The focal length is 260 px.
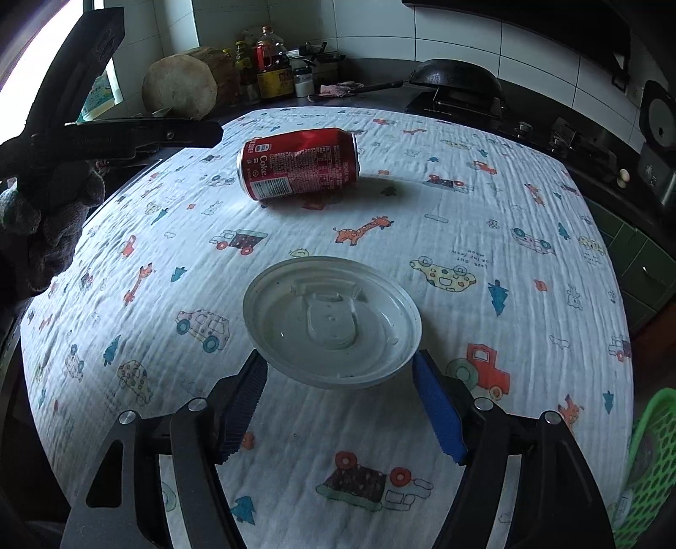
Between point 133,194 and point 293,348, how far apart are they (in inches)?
18.21

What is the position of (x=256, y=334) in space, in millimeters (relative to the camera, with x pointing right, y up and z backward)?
(-39, -23, -121)

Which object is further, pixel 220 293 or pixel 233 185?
pixel 233 185

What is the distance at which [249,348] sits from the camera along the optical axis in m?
0.156

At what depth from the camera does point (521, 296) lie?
0.163 meters

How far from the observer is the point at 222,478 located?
0.105 metres

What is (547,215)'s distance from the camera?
0.731ft

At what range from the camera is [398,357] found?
124 mm

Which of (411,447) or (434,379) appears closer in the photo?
(434,379)

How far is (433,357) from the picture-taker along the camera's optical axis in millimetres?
143

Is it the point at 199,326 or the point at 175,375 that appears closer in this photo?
the point at 175,375

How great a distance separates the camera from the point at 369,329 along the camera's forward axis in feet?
0.463

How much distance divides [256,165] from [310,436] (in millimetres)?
217

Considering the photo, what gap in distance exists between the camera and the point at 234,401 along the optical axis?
0.078 meters

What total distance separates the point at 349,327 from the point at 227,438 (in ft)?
0.290

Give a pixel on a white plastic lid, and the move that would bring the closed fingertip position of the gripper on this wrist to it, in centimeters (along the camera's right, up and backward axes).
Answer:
(331,320), offset (-0.4, 1.8, -1.2)

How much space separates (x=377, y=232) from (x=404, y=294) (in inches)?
3.22

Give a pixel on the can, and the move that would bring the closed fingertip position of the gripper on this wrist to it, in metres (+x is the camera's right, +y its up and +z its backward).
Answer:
(300, 162), offset (-0.034, 0.147, -0.080)

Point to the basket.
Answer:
(651, 464)

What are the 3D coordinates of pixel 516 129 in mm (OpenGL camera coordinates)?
(470, 415, -462)
